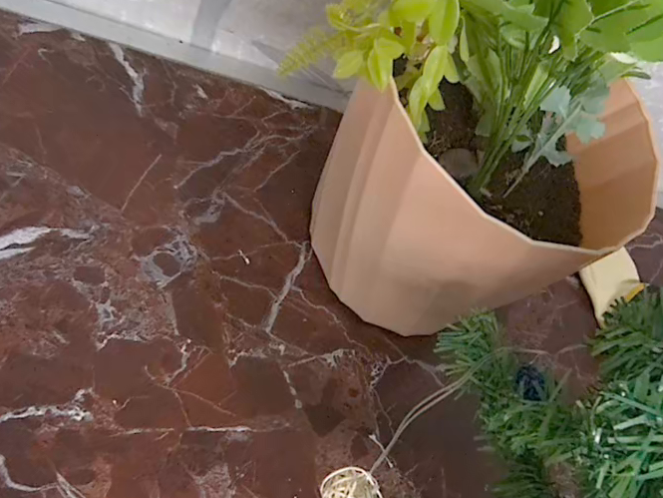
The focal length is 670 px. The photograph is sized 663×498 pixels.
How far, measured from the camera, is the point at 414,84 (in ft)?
1.266

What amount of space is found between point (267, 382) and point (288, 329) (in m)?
0.043

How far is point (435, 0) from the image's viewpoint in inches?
12.55

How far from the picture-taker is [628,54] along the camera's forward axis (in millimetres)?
368

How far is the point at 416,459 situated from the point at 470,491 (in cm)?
4.9

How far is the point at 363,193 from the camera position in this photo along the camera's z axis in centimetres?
42.8

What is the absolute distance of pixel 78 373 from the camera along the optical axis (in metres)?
0.420

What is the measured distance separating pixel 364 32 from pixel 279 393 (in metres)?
0.241

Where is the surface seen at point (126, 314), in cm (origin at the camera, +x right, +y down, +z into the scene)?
(-14.0, 4.4, 45.1)

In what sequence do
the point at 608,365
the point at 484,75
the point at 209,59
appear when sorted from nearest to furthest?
the point at 608,365 < the point at 484,75 < the point at 209,59

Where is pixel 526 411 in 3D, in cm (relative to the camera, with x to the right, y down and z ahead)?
(9.1, 7.3, 31.2)

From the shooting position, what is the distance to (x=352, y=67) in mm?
345

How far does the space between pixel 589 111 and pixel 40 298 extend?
0.371 m

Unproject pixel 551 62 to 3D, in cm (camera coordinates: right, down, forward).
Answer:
(11.8, -9.2, 37.5)

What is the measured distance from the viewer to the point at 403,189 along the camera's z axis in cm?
39.2

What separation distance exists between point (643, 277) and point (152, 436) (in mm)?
510

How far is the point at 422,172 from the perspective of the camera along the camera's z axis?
37.4 centimetres

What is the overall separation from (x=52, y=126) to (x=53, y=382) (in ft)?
0.600

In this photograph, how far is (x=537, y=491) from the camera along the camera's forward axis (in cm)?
35.6

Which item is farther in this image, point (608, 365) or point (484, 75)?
point (484, 75)

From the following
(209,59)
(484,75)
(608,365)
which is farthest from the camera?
(209,59)

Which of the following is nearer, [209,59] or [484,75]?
[484,75]
